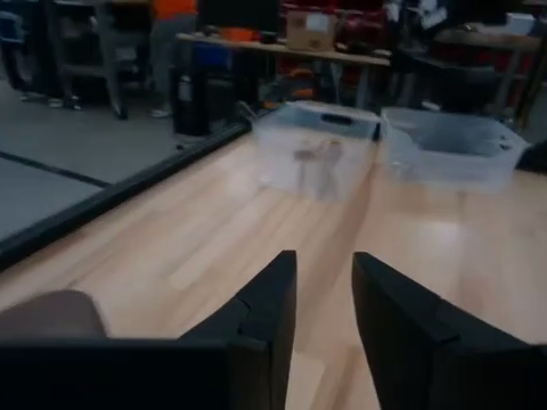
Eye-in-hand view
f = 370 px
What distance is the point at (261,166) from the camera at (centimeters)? 54cm
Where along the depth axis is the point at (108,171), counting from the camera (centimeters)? 252cm
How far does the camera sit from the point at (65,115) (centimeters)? 349cm
